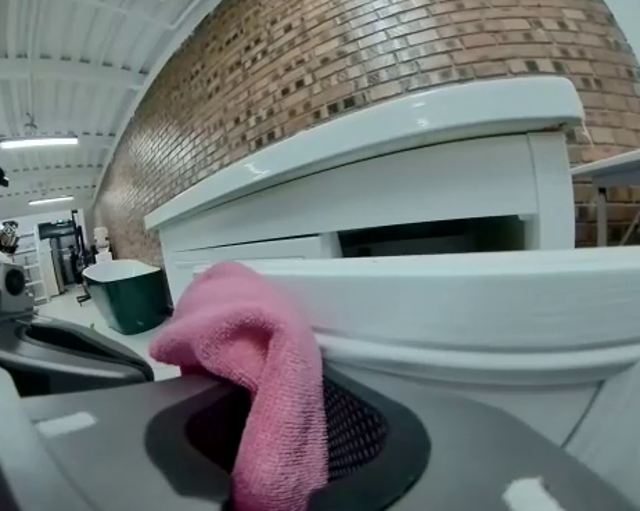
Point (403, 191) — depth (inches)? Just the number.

10

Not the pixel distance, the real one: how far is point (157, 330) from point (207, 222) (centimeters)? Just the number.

177

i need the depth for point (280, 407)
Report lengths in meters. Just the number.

0.06

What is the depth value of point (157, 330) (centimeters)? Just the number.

150

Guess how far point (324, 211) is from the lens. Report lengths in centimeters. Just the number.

31

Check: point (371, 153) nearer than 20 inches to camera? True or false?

true

